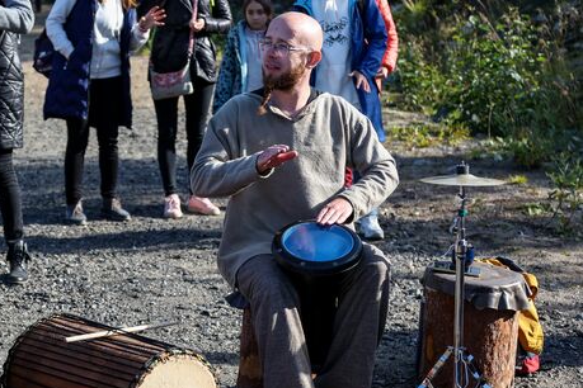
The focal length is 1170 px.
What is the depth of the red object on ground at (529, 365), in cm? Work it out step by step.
Edges: (516, 367), (540, 367)
Physical size: about 11.3 cm
Apparent size = 540 - 516 = 24 px
Depth = focal length * physical size / apparent size = 1170 * 11.3 / 24 = 550.9 cm
